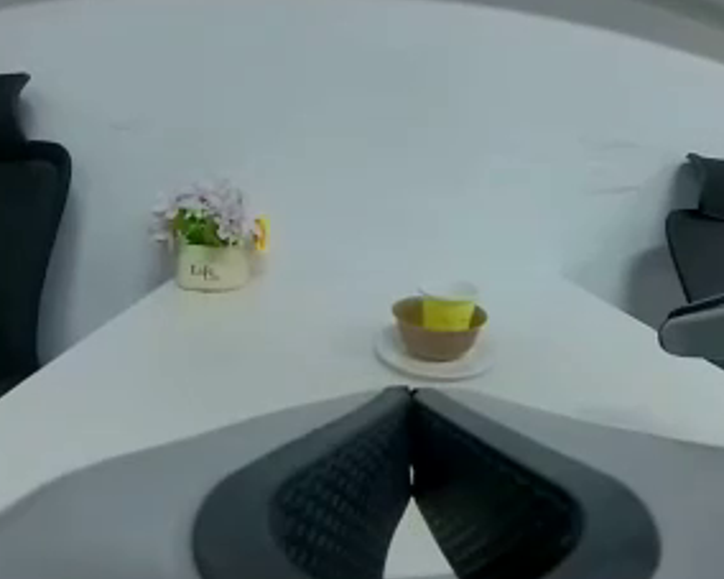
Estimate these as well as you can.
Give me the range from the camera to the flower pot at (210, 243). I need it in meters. Roughly 0.639 meters
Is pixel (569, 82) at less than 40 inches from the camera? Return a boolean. True
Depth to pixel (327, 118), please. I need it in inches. Roughly 27.1 inches
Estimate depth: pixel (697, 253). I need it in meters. Roughly 0.628 meters
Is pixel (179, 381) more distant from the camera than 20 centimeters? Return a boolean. True
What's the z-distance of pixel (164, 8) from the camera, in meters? Roughly 0.609 meters
